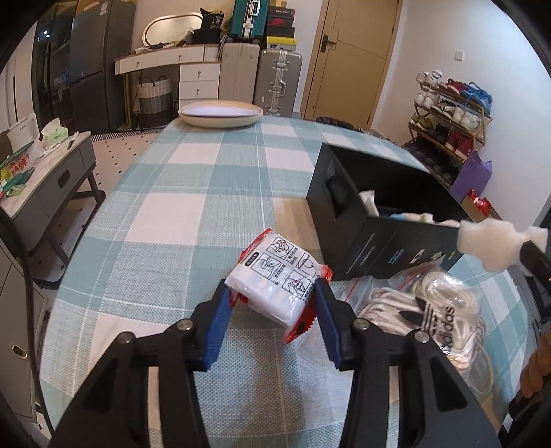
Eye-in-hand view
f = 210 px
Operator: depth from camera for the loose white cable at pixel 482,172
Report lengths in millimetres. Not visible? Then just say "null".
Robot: null
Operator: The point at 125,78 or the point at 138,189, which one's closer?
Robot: point at 138,189
